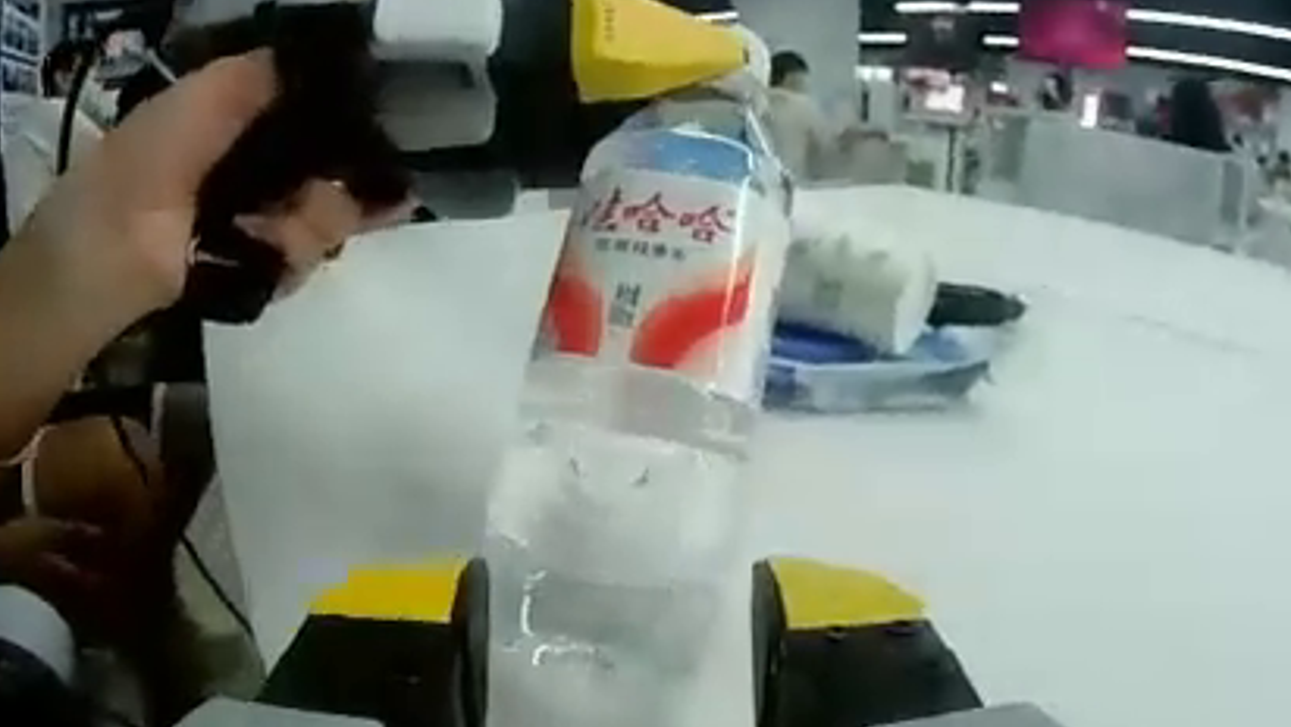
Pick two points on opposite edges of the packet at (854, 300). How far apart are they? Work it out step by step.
Actual size ≈ 4.6 cm
Edge pixels: (843, 334), (873, 245)
Apparent size = √((873 − 843)² + (334 − 245)²) = 94 px
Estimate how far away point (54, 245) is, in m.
0.138
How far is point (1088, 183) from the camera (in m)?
1.103
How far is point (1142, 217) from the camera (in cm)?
99.9
